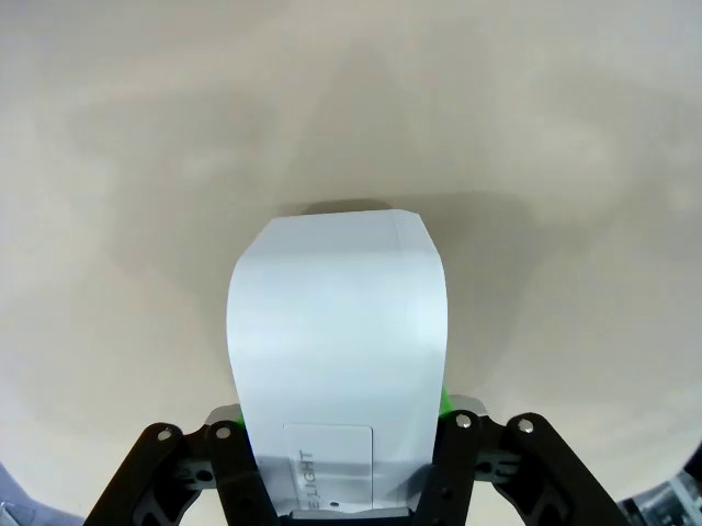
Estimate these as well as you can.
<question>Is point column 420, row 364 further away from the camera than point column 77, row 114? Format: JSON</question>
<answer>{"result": false}</answer>
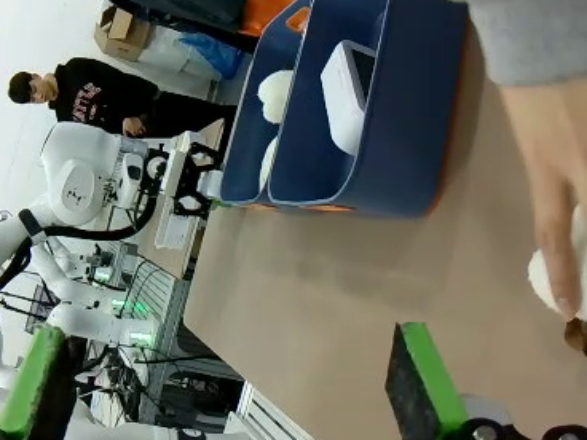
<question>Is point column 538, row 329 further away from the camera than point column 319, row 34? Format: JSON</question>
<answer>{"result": false}</answer>
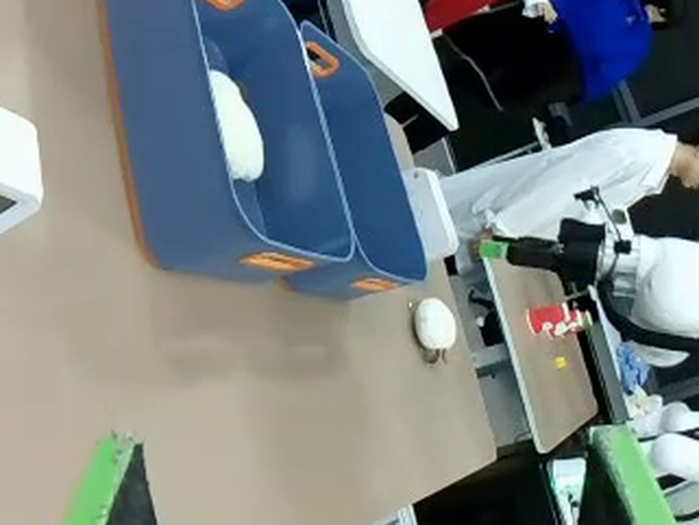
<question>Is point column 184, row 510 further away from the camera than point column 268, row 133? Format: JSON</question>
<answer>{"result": false}</answer>
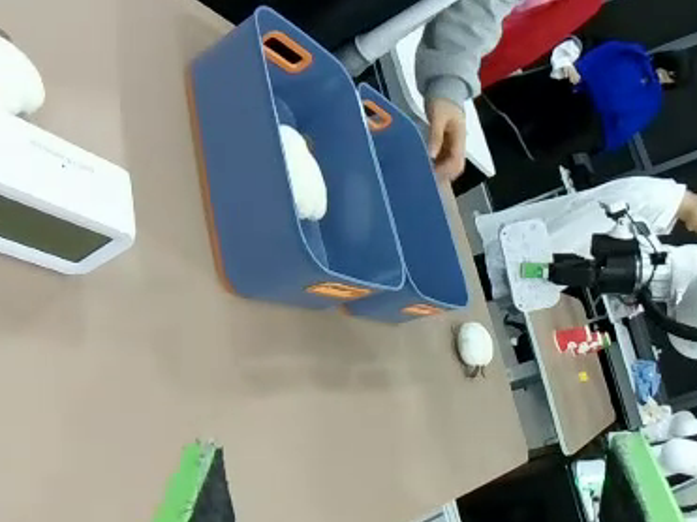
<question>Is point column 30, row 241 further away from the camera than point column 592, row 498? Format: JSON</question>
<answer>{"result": false}</answer>
